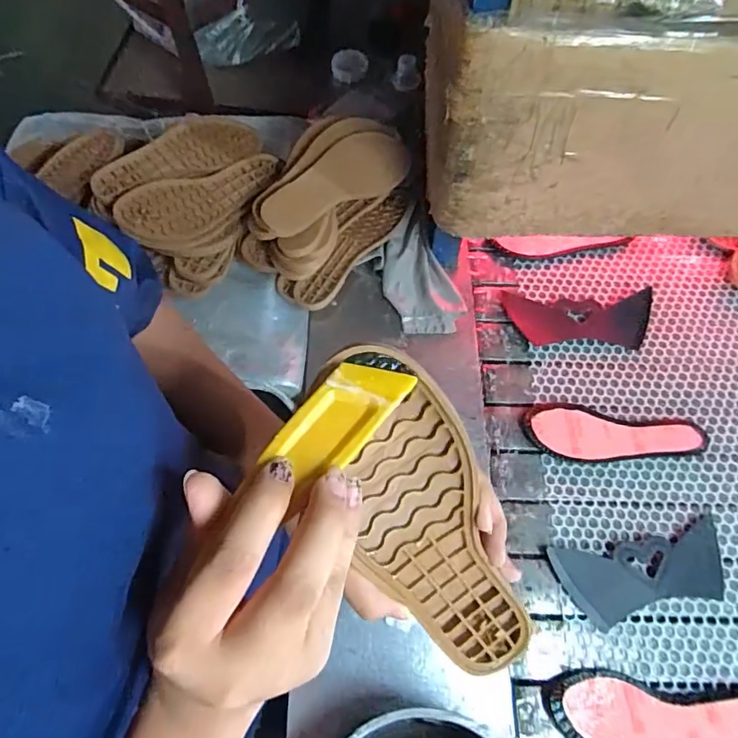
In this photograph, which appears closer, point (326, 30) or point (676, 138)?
point (676, 138)

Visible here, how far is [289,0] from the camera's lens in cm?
109.9

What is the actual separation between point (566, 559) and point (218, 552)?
545 mm

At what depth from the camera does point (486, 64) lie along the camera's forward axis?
46.4 cm

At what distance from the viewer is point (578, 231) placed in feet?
2.10

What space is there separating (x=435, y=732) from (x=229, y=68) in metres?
1.26

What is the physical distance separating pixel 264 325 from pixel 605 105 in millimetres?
483

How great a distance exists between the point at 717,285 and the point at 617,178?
340 millimetres

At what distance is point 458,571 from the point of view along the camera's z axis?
30.2cm

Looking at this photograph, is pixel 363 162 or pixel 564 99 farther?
pixel 363 162

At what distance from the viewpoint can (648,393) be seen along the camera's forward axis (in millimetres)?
706

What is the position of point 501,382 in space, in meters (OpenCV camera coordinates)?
(0.188, 0.019, 0.718)

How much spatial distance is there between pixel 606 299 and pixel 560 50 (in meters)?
0.41

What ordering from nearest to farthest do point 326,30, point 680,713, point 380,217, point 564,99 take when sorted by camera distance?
point 564,99 < point 680,713 < point 380,217 < point 326,30

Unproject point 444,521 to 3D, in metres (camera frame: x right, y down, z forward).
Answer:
(0.042, 0.086, 0.284)

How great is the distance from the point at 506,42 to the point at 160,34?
39.17 inches

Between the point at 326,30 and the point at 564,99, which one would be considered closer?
the point at 564,99

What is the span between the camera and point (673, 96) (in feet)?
1.57

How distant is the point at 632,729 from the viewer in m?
0.53

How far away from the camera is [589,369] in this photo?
28.41 inches

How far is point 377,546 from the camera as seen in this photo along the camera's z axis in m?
0.28

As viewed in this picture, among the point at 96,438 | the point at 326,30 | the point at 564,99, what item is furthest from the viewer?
the point at 326,30

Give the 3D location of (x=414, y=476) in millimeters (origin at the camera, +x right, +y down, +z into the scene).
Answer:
(24, 58, 272)
